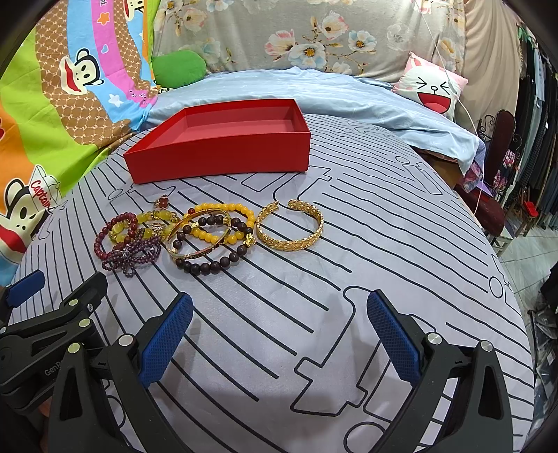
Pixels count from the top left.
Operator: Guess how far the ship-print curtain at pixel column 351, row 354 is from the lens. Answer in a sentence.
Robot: I can't find the ship-print curtain in this picture.
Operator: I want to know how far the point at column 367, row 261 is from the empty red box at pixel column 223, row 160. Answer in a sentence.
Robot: The segment joining the point at column 367, row 261 and the empty red box at pixel column 223, row 160 has a length of 18.8 centimetres.
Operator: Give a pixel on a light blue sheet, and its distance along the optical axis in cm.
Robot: column 314, row 94, 52.4 centimetres
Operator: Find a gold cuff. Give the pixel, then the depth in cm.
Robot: column 291, row 240, 17.9 centimetres
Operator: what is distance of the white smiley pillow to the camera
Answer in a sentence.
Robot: The white smiley pillow is at a depth of 71.0 centimetres.
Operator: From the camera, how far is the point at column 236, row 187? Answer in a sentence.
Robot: The depth of the point at column 236, row 187 is 23.3 centimetres.
